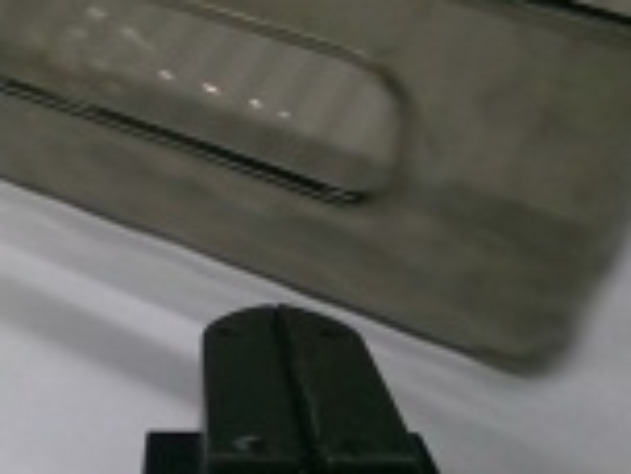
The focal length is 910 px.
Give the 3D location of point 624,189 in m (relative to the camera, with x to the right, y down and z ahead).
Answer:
(0.040, -0.006, 0.127)

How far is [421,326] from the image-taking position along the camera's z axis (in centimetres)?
16.4

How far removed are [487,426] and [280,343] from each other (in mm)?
75

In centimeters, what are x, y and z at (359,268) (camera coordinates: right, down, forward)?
(0.7, 0.6, 15.9)

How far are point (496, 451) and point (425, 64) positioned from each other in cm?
6.9

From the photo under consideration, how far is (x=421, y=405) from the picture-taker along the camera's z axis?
0.160 m

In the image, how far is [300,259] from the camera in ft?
0.536

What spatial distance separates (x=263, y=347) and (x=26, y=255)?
4.00 inches

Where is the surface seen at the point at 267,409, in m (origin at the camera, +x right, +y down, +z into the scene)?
(-0.004, 0.015, 0.079)

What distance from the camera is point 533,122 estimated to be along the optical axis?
12.1 cm

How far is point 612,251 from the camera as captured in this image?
0.458ft

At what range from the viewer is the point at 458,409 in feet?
0.523

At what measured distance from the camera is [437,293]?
0.509 feet

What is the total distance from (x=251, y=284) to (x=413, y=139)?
56 mm

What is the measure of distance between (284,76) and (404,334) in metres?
0.068

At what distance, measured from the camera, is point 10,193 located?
7.34 inches

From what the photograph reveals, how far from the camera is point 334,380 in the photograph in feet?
0.278
